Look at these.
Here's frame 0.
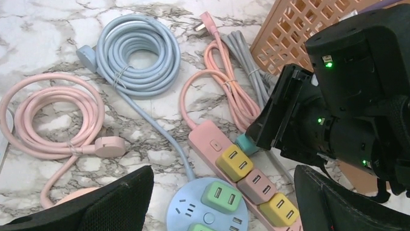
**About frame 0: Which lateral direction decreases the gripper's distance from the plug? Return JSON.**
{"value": "right"}

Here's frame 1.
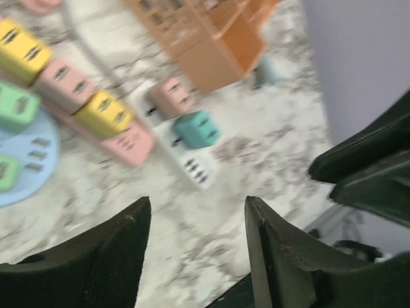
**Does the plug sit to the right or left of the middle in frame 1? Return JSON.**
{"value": "left"}

